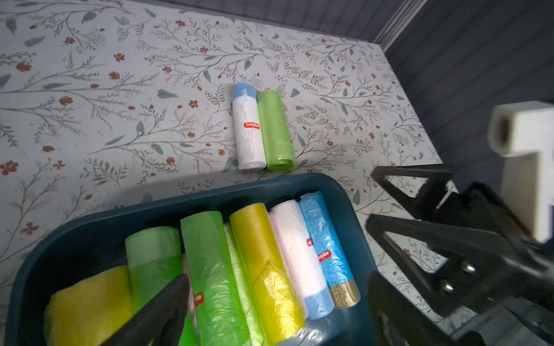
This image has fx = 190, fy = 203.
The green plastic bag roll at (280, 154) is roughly 4.5 cm across.
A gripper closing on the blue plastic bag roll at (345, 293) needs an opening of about 3.5 cm.
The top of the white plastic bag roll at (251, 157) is 4.6 cm above the table.
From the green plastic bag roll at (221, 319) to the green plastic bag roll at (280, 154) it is 20.9 cm.
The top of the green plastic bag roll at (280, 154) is 4.7 cm above the table.
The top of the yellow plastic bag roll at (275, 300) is 9.2 cm above the table.
